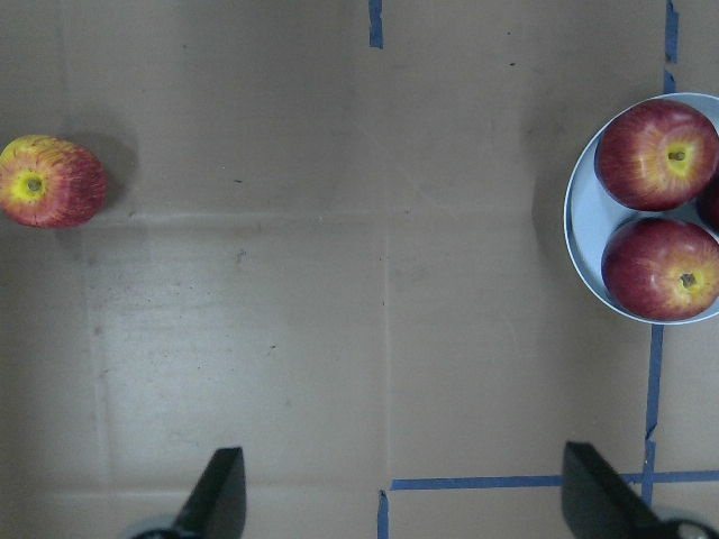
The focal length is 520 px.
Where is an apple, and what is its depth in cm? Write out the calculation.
Position in the image: (53, 182)
Edges: (53, 137), (53, 227)
Size in the image = 227 - 137 = 90 px
True size ~ 6.5 cm
Distance from the camera = focal length * true size / size in the image = 520 * 6.5 / 90 = 37.6 cm
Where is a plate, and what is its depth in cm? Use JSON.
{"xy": [592, 213], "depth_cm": 42.7}
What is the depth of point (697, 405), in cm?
45.8
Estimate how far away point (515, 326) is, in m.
0.45
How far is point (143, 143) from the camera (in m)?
0.43
